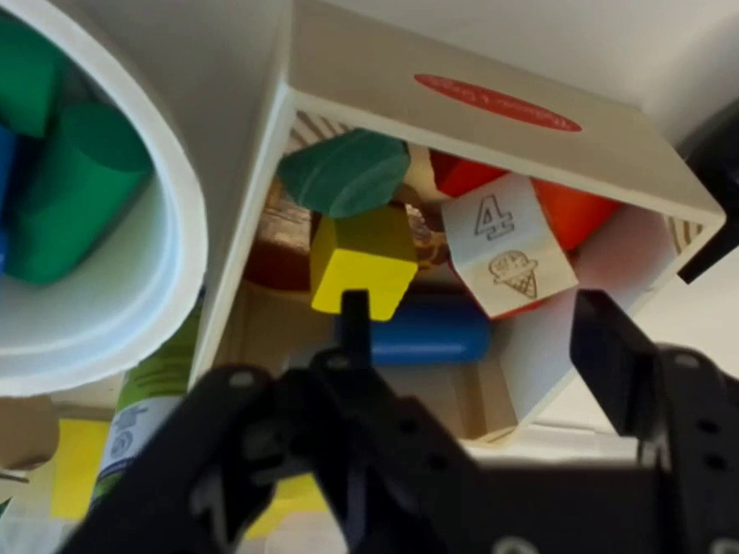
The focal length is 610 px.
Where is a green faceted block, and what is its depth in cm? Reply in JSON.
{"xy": [345, 174], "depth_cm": 17.0}
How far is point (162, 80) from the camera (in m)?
0.194
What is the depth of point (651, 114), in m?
0.214
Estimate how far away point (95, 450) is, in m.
0.292
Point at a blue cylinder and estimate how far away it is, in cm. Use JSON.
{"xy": [434, 330], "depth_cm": 23.4}
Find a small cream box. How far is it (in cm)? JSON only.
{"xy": [354, 65], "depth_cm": 15.4}
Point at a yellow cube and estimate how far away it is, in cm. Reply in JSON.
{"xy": [363, 275], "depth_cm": 19.4}
